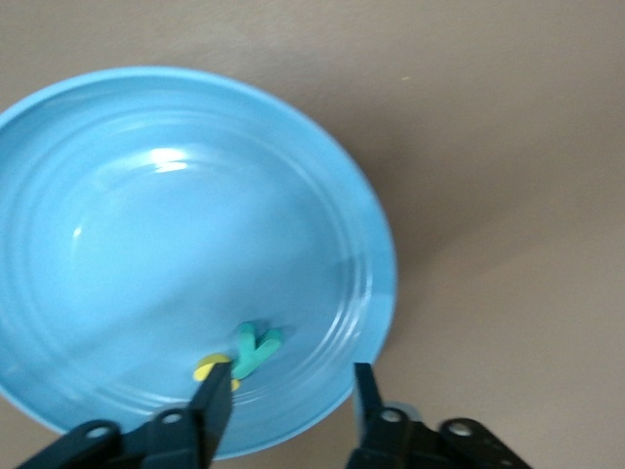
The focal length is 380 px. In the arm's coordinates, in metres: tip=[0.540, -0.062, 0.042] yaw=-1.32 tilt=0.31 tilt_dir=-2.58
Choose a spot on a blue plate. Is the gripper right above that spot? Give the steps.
Blue plate: pixel (179, 209)
Where the gripper would land: (288, 327)
Gap right in the picture ≈ -0.048 m
Gap up in the picture ≈ 0.067 m
Picture right, in the arm's axes = (cos(yaw), sin(yaw)) = (cos(-1.32), sin(-1.32)) = (0.248, -0.969)
Picture up, in the arm's axes = (-sin(yaw), cos(yaw)) = (0.969, 0.248)
Move = gap right · picture right + gap up · picture up = -0.048 · (0.248, -0.969) + 0.067 · (0.969, 0.248) = (0.053, 0.063) m
New position = tip + move = (0.540, -0.062) + (0.053, 0.063) = (0.593, 0.001) m
Distance to move = √(0.053² + 0.063²) = 0.082 m
Lined up (within 0.02 m)? 0.082 ≥ 0.02, so no
